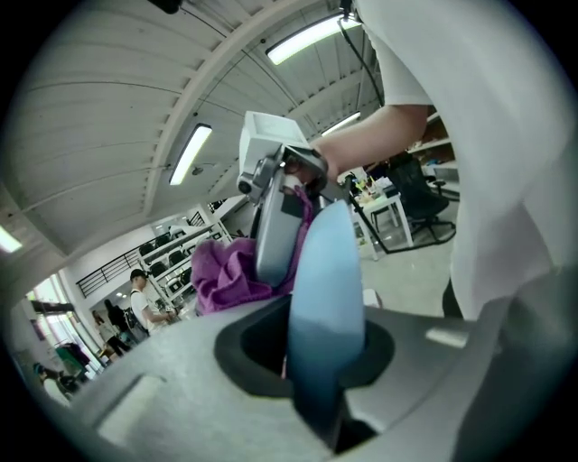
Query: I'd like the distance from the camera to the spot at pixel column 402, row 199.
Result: About 1227 mm from the camera.
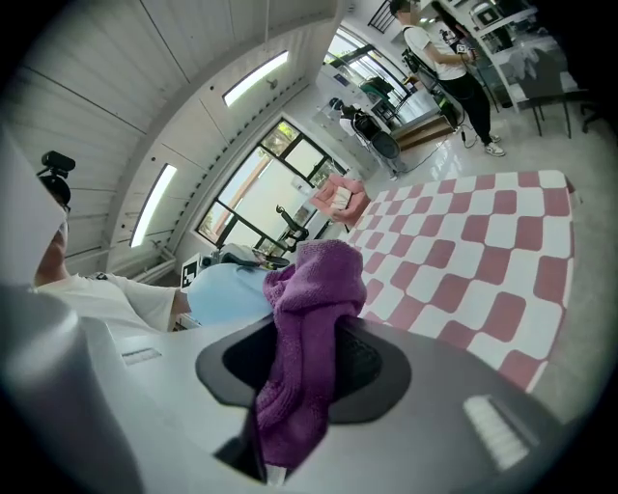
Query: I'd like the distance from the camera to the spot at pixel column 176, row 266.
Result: About 3170 mm from the camera.
